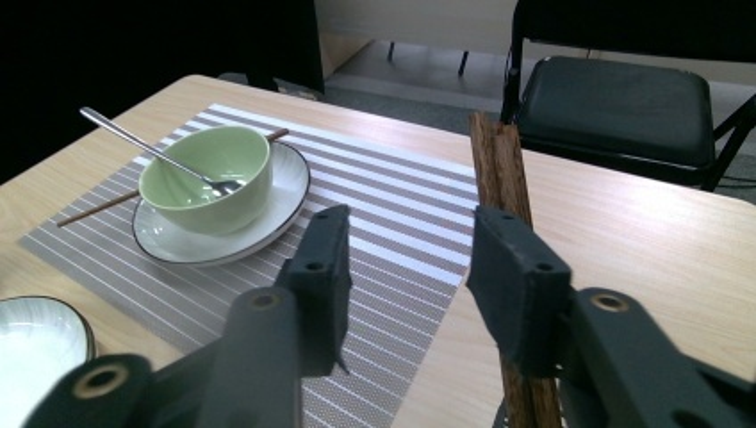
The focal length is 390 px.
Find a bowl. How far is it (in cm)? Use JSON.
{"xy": [223, 152], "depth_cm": 41.1}
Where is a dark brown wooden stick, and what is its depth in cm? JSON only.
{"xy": [493, 175], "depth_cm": 12.1}
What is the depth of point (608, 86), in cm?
89.9
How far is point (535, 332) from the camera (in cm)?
7.3
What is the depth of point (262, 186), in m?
0.356
